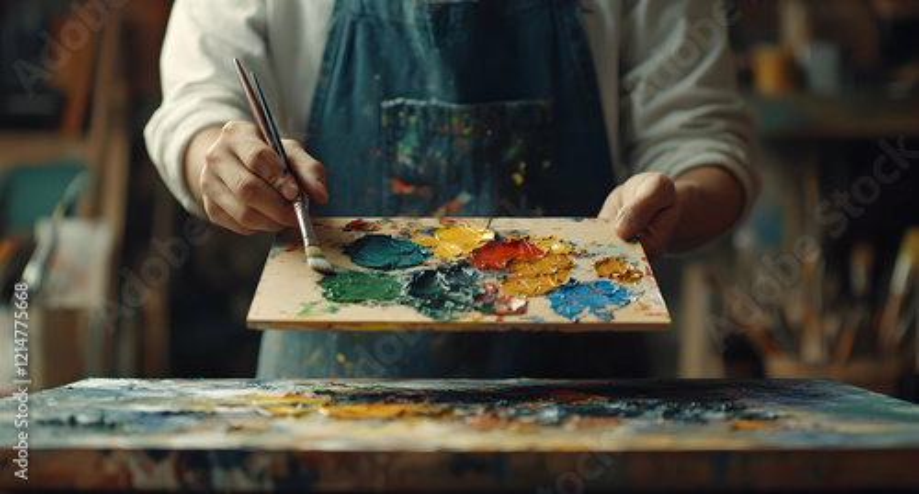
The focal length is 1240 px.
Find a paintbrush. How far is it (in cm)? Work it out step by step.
Pixel: (278, 147)
Edge pixels: (238, 59), (324, 272)
Span in pixels = √((324 − 238)² + (272 − 59)²) = 230 px
Actual span ≈ 19.5 cm
Distance from the camera = focal length × actual span ÷ span in pixels = 1240 × 19.5 ÷ 230 = 105.1 cm
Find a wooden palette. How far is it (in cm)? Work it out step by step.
Pixel: (317, 314)
Edge pixels: (258, 289), (655, 281)
Span in pixels = √((655 − 258)² + (289 − 281)²) = 397 px
Actual span ≈ 31.2 cm
Distance from the camera = focal length × actual span ÷ span in pixels = 1240 × 31.2 ÷ 397 = 97.5 cm
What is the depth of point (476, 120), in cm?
124.8
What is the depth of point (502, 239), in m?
1.068
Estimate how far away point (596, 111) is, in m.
1.279
